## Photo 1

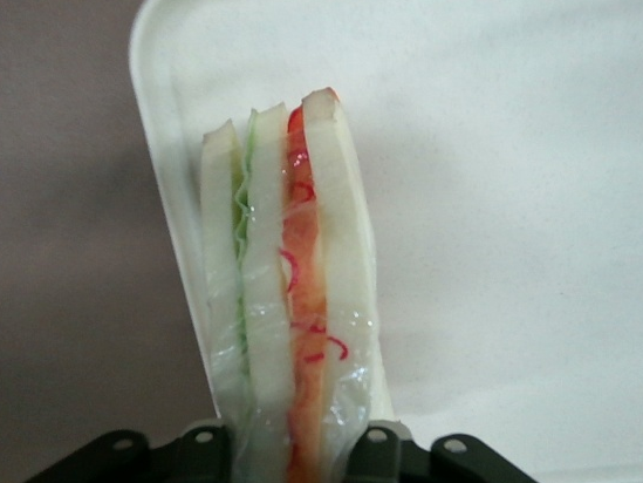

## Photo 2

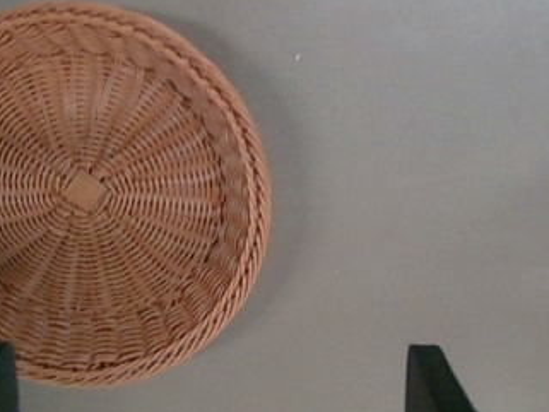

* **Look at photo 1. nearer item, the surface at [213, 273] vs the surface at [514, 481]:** The surface at [514, 481].
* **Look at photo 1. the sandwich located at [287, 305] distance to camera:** 12 centimetres.
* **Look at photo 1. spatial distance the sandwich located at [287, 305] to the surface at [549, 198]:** 13 centimetres.
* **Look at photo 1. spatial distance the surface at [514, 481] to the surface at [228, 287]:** 8 centimetres.
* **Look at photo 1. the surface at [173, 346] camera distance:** 22 centimetres.
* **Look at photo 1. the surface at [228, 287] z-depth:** 12 centimetres.
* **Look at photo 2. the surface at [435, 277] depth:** 57 centimetres.
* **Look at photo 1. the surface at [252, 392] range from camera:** 11 centimetres.
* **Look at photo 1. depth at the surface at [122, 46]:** 18 centimetres.
